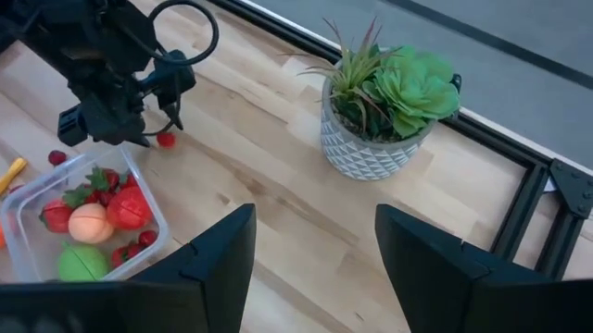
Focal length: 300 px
The peach-coloured ball at (89,230): still ahead of the fingertips after they advance 50 cm in the direction they face? no
How far forward of the tool tip is the small red berry at (165,138), along the tool axis, in cm? Round it. Use a full sentence. To be level with the small red berry at (165,138), the gripper must still advance 34 cm.
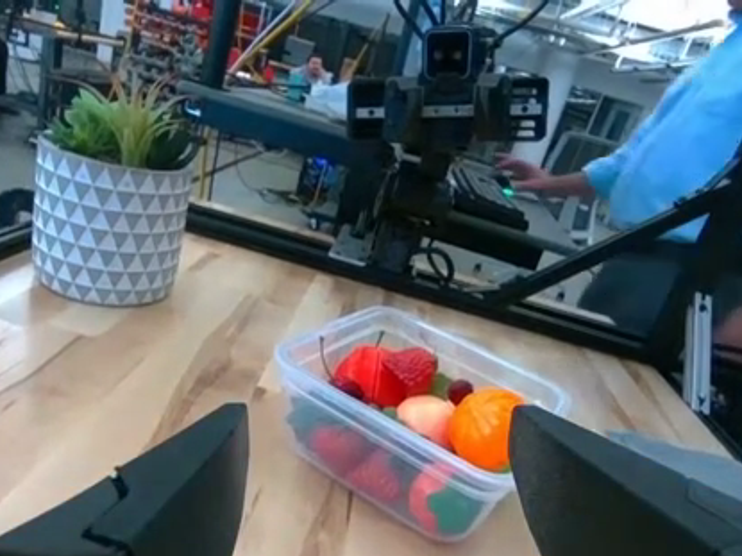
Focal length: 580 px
The small ribbed orange plastic pumpkin: still ahead of the fingertips after they advance 10 cm in the direction they face? yes
How far forward of the tool tip is the strawberry at (337,446), along the tool axis, in cm? Round it. Use a full sentence. To be level with the strawberry at (337,446), the gripper must still advance 18 cm.
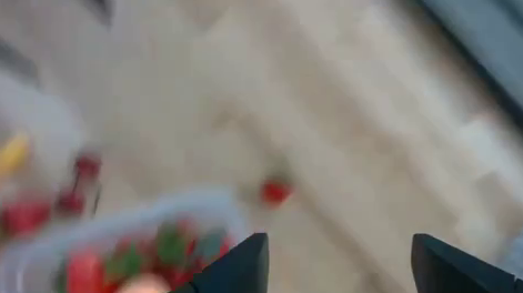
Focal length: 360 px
The peach-coloured ball: still ahead of the fingertips after they advance 26 cm in the direction they face? no
